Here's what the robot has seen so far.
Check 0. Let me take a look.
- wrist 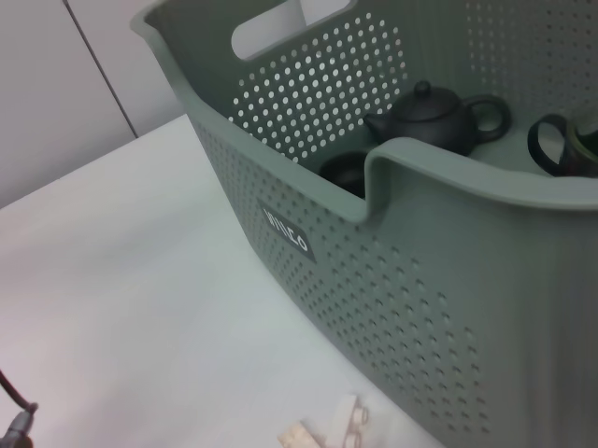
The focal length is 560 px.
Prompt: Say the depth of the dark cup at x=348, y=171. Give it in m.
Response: about 0.483 m

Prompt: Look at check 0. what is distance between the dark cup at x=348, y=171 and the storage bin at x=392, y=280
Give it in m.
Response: about 0.281 m

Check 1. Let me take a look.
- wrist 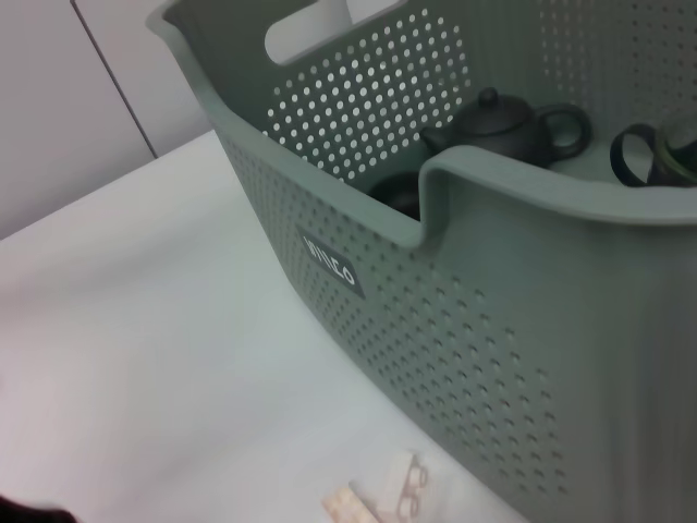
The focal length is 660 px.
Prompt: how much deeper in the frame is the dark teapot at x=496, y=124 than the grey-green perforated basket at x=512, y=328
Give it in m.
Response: about 0.269 m

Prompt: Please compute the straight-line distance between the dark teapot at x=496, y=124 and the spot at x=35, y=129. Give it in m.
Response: about 0.478 m

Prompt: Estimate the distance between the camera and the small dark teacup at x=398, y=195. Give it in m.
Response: about 0.484 m

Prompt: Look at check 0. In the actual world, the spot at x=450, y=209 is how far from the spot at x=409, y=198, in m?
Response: about 0.016 m

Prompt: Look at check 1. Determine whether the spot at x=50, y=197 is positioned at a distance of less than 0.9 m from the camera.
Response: yes

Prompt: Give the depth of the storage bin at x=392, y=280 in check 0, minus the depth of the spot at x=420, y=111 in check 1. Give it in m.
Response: -0.288 m

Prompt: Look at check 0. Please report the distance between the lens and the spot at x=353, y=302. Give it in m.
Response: about 0.259 m

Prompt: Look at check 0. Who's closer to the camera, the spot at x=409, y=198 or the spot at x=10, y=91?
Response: the spot at x=409, y=198

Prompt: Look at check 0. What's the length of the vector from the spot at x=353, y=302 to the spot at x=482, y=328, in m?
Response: about 0.088 m

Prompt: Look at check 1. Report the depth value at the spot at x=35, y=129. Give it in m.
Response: about 0.676 m

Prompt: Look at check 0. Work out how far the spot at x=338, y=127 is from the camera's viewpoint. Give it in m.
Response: about 0.496 m

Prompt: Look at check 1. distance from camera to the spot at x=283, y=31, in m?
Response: about 0.755 m

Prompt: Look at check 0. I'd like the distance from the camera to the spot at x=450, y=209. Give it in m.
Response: about 0.151 m

